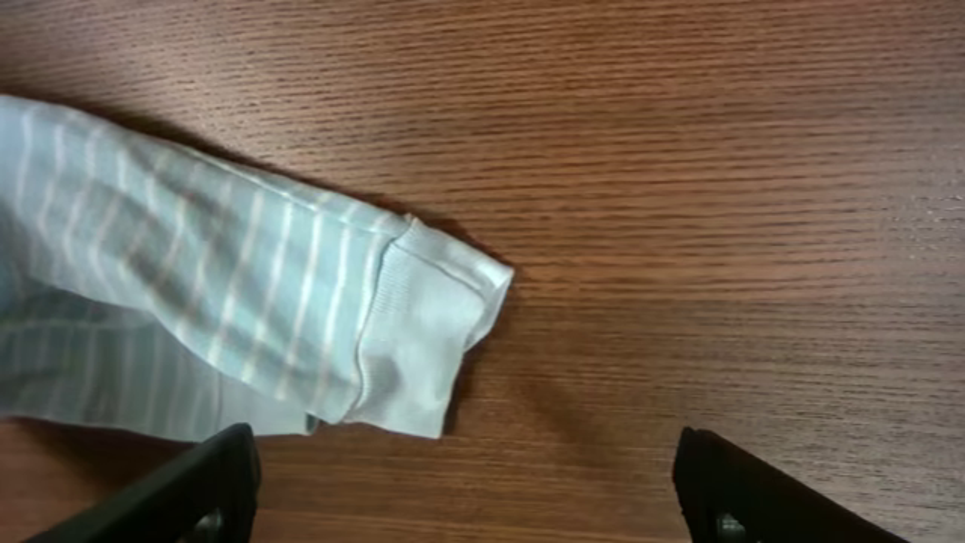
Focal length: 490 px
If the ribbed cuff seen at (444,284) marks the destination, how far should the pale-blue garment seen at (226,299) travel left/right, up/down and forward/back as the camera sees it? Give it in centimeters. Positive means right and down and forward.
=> [7.5, -0.6, -1.1]
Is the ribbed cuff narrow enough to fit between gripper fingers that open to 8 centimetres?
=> yes
